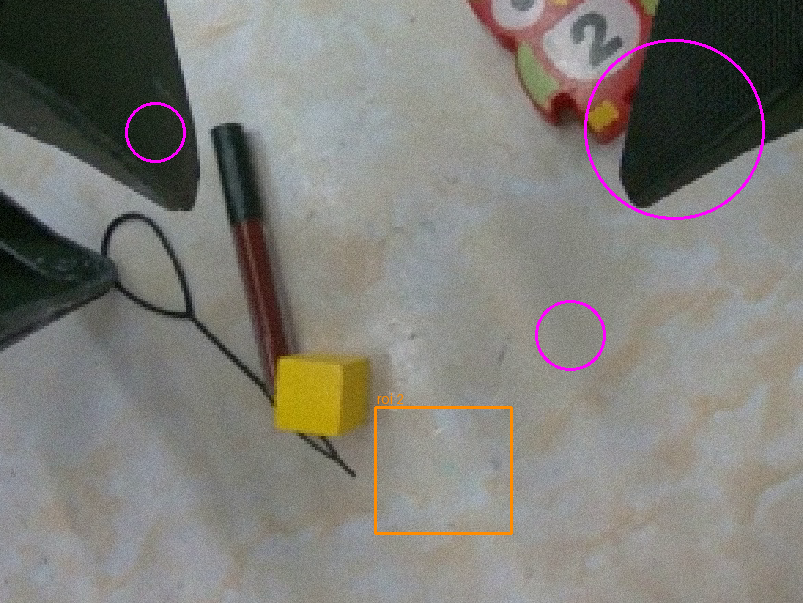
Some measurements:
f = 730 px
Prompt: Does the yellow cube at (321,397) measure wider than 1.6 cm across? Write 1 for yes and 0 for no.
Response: 1

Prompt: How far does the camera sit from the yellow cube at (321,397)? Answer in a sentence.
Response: The picture puts the yellow cube at (321,397) at a depth of 25.1 cm.

